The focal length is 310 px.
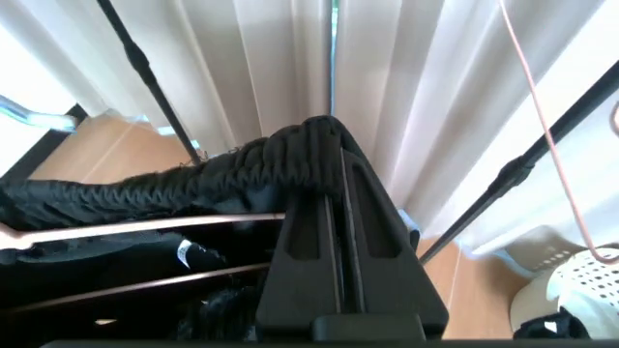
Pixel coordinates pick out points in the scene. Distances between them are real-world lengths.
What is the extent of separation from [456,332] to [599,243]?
21.02 inches

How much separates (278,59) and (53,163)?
59.87 inches

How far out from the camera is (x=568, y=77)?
0.506 m

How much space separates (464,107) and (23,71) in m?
1.749

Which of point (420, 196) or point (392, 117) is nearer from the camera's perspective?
point (392, 117)

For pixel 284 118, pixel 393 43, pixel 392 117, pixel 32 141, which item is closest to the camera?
pixel 393 43

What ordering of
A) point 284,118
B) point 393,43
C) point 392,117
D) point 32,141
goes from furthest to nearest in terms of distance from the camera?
point 32,141 > point 284,118 > point 392,117 > point 393,43

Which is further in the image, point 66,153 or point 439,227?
point 66,153

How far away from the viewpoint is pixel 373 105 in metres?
0.802

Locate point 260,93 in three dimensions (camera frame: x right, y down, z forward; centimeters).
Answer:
(-13.8, -23.1, 90.5)

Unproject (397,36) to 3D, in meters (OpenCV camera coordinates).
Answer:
(0.175, -0.267, 0.608)

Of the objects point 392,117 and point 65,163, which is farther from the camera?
point 65,163

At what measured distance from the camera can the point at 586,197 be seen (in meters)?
0.713

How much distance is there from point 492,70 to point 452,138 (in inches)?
9.09

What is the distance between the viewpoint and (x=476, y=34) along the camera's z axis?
1.783ft

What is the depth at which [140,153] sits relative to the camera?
1619 mm

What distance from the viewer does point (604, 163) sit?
61.8 cm

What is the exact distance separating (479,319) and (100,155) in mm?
1898

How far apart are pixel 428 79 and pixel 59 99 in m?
1.789

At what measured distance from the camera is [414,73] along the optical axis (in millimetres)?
627

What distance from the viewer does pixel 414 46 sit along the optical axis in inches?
23.23

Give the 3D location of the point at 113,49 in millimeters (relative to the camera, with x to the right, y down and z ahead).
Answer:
(-707, -447, 1118)

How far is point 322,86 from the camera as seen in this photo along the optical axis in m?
0.757
